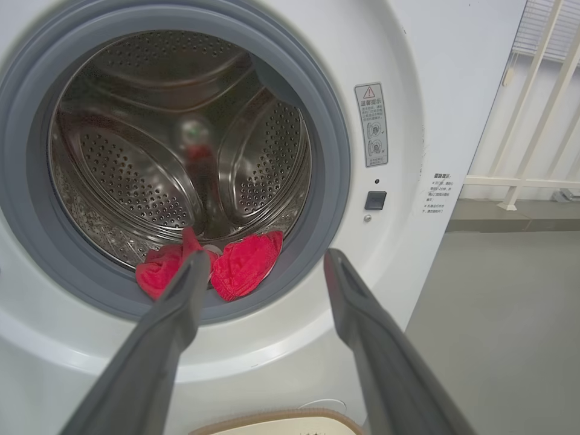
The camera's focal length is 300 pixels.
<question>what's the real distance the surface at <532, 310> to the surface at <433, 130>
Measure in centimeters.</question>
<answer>120.1 centimeters</answer>
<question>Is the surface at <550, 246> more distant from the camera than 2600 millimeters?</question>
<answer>no</answer>
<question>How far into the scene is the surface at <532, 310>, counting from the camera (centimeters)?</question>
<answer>110.3 centimeters</answer>
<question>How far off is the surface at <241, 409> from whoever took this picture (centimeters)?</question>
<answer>40.6 centimeters</answer>
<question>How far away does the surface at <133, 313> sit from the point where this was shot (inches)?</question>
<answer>12.3 inches</answer>
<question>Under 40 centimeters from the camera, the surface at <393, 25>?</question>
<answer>yes</answer>
